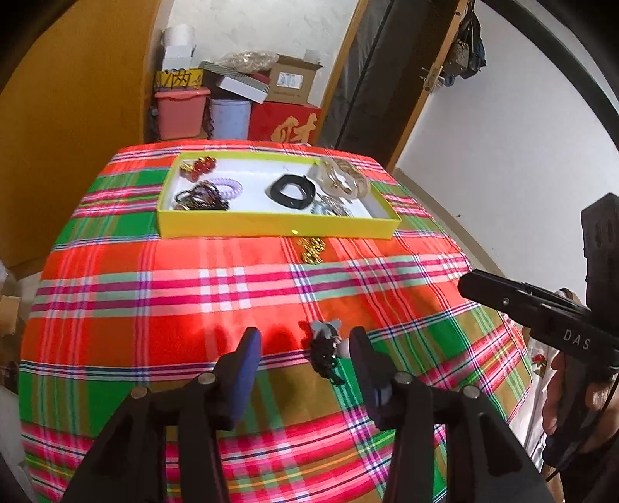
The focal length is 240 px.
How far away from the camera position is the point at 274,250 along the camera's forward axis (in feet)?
0.767

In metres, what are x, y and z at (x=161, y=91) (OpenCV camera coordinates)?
(-0.545, -0.667, 0.571)

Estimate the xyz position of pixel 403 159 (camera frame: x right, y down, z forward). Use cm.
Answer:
(88.8, -102.7, 190.1)

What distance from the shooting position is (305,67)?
2.758ft

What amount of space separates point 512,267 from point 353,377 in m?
1.813

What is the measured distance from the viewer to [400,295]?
0.242m

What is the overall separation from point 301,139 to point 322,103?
30.6 cm

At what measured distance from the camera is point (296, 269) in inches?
8.86

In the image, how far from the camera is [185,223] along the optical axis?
199mm

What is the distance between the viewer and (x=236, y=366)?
8.4cm

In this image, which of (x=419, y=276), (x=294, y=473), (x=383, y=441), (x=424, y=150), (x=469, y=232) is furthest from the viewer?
(x=424, y=150)

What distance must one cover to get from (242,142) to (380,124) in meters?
1.937

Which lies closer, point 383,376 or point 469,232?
point 383,376

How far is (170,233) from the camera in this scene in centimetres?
20.2

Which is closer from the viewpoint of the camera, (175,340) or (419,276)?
(175,340)

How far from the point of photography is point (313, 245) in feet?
0.835

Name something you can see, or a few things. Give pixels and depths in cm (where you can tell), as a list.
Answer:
- yellow tray (279,231): 24.3 cm
- gold chain (310,249)
- black band (291,190)

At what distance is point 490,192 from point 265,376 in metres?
1.883
